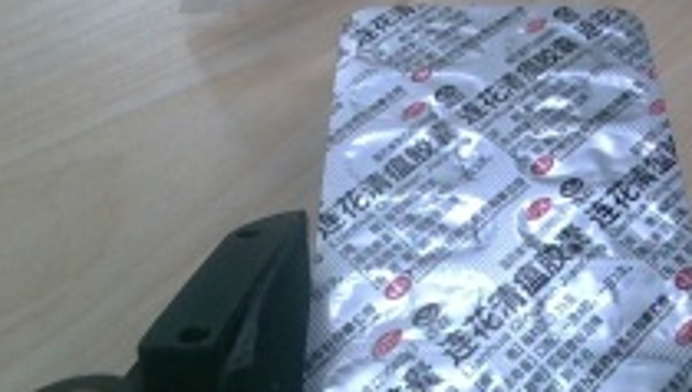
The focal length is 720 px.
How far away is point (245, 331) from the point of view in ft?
0.251

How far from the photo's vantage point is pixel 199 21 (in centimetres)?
19.7

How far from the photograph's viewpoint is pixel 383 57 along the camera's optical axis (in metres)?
0.134

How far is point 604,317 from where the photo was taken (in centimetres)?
9.2

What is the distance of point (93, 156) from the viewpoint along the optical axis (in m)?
0.170

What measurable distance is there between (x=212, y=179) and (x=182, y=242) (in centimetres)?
1.7

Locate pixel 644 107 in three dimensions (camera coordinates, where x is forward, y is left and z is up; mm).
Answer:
(117, -51, 15)

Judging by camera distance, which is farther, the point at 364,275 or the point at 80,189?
the point at 80,189

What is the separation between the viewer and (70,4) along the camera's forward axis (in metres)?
0.203

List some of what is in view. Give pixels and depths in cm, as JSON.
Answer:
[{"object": "foil blister pack", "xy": [509, 235], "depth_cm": 10.1}]

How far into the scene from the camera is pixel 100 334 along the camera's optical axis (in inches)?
5.63

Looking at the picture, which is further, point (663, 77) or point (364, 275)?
point (663, 77)

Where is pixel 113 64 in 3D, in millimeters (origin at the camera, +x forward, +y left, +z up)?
(188, 57, 33)

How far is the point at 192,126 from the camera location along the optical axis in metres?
0.174

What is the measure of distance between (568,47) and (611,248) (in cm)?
4.9

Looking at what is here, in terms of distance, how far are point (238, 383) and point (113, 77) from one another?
0.130m

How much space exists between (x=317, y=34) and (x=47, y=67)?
0.067 metres

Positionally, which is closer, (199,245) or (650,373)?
(650,373)
